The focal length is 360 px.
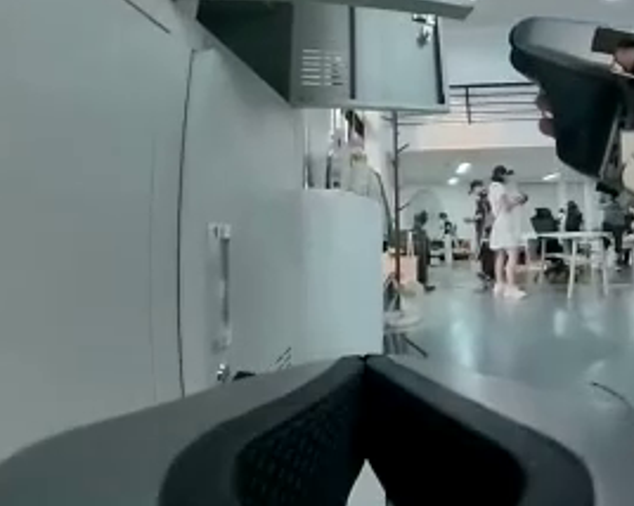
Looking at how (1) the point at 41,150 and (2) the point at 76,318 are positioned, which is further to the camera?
(2) the point at 76,318

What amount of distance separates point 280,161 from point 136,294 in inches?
11.10

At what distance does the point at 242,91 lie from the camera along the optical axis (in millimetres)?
351

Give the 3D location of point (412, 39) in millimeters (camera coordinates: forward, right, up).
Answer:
(508, 155, 350)

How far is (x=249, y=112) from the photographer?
371 mm

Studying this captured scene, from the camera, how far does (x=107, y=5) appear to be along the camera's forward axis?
17.7cm

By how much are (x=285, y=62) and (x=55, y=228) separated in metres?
0.436

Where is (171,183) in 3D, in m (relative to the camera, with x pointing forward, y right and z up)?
(0.261, -0.111, 0.050)

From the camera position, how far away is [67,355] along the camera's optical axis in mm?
180

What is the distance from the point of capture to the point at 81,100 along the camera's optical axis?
0.176 metres

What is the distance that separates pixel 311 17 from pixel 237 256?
0.406 m

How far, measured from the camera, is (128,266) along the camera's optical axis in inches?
8.87

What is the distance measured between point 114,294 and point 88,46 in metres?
0.151

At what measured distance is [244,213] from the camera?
0.368 metres

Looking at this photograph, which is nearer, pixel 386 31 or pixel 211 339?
pixel 211 339

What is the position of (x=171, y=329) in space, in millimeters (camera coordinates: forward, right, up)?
(268, -110, -60)

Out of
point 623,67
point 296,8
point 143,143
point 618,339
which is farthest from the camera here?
point 618,339

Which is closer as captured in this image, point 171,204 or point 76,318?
point 76,318

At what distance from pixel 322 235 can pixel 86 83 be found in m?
0.446

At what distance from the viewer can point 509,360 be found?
2238mm

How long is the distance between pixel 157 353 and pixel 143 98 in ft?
0.592

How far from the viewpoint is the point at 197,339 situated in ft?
0.979

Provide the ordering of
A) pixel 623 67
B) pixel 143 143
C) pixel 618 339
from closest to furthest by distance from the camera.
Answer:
pixel 623 67 < pixel 143 143 < pixel 618 339
